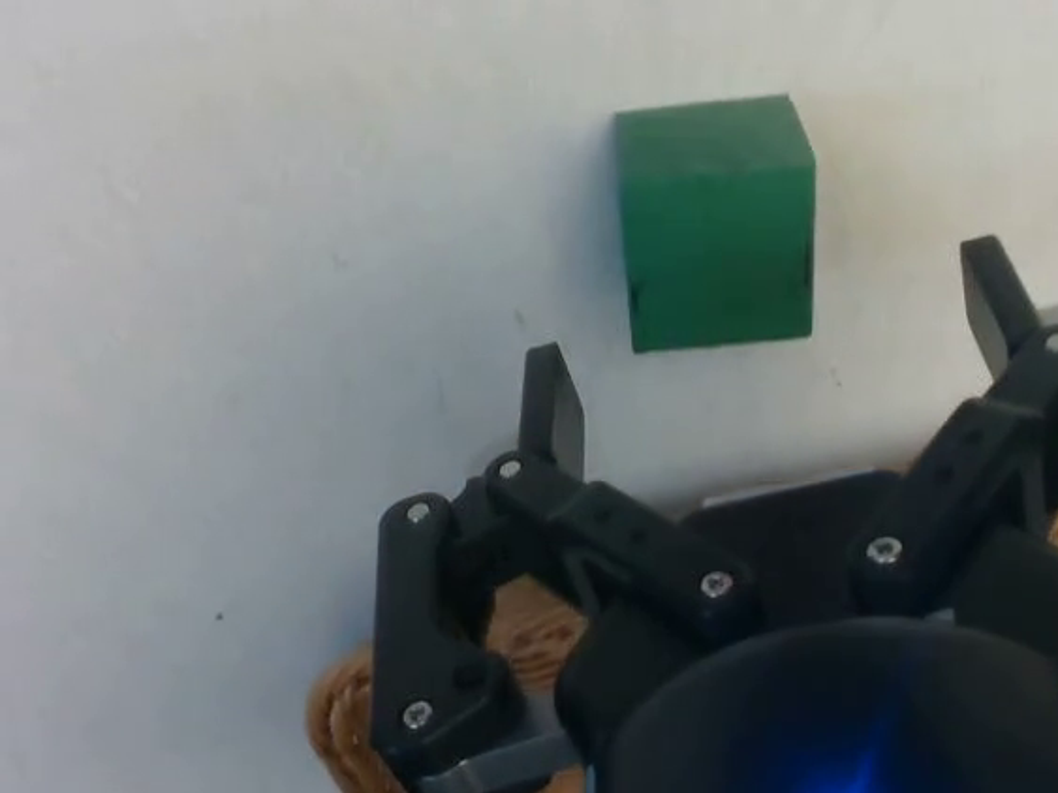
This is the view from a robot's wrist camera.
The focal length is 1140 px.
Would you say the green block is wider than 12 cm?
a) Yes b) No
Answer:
b
